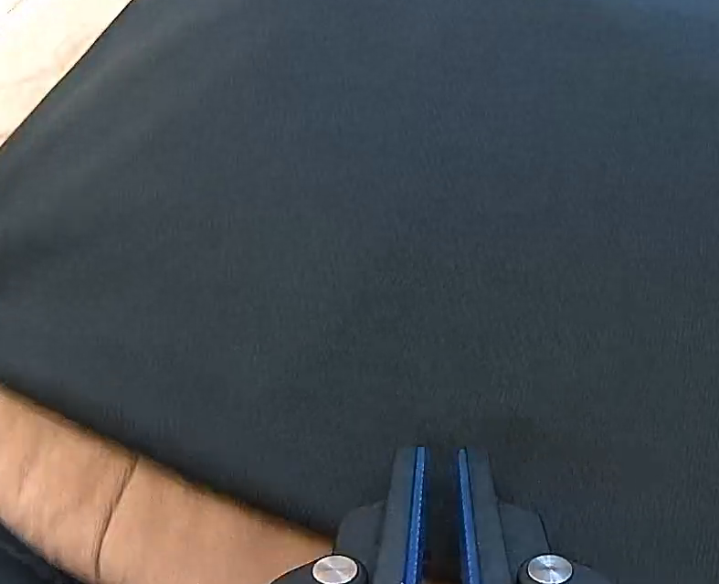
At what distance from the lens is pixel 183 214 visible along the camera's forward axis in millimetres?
190

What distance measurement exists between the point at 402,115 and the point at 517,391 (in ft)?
0.332

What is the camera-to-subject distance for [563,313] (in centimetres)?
14.5

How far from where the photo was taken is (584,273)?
149mm

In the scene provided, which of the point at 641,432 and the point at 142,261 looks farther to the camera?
the point at 142,261

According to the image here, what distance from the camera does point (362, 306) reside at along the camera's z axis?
159 mm

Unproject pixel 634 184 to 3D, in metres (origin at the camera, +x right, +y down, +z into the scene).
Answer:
(0.082, -0.034, 0.157)

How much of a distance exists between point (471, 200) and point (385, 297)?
0.129ft

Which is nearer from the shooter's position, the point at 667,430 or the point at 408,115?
the point at 667,430

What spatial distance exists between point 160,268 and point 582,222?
13.2cm

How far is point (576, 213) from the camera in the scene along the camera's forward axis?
6.20 inches

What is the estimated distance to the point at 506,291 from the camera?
15.2cm

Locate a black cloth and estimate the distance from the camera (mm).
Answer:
(537, 249), 155 mm

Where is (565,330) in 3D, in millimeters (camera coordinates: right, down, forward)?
(53, 10, 143)

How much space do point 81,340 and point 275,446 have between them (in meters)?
0.082

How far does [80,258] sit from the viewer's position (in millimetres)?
194

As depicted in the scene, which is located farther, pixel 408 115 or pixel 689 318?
pixel 408 115

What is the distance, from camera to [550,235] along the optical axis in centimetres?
15.6
